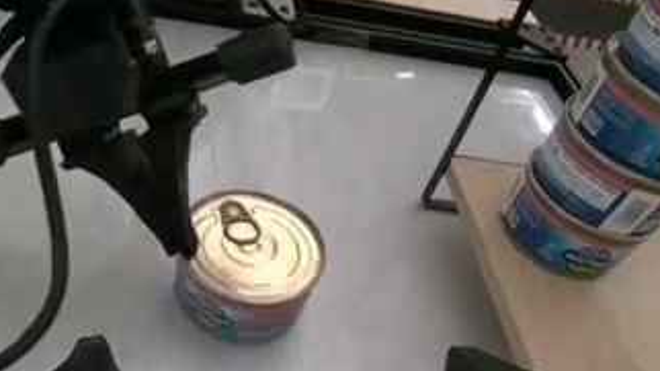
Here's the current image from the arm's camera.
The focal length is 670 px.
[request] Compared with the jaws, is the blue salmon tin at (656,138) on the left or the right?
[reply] right
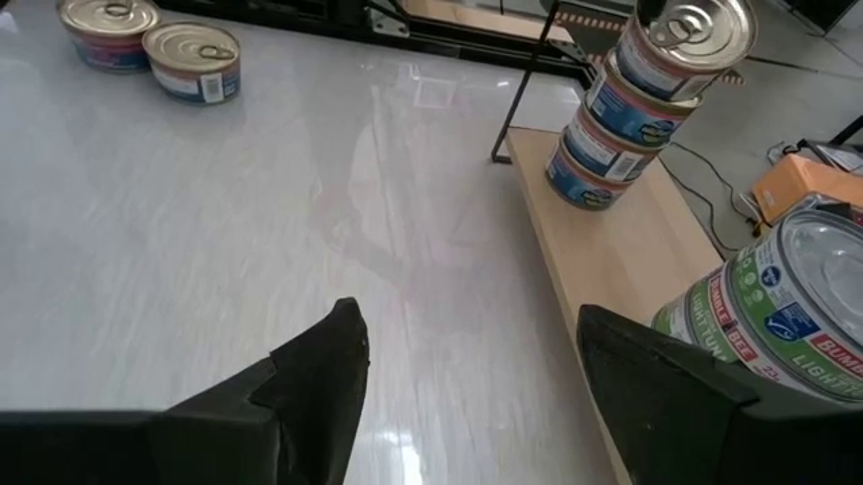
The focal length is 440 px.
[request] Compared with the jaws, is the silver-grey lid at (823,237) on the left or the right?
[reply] right
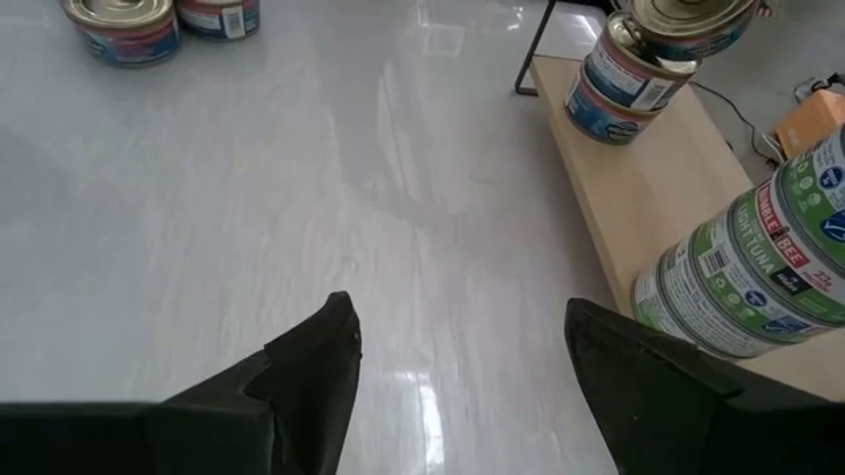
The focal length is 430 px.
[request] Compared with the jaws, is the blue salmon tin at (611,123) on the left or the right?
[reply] right
